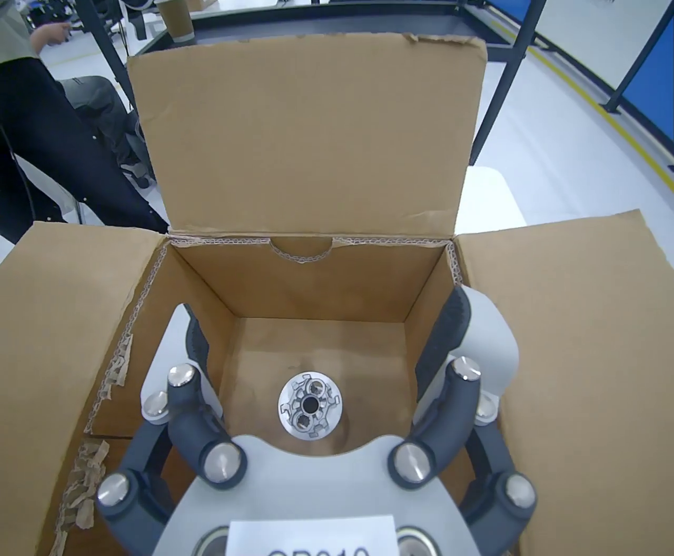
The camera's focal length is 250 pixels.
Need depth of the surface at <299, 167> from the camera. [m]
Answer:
Approx. 0.169m.
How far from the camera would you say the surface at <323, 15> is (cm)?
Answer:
Approx. 51.8cm.
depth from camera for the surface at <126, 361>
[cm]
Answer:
Approx. 16.3cm.
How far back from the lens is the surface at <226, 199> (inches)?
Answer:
Approx. 7.3in.
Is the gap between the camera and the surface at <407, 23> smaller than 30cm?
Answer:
No.
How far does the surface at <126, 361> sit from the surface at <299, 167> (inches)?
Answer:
Approx. 6.7in.
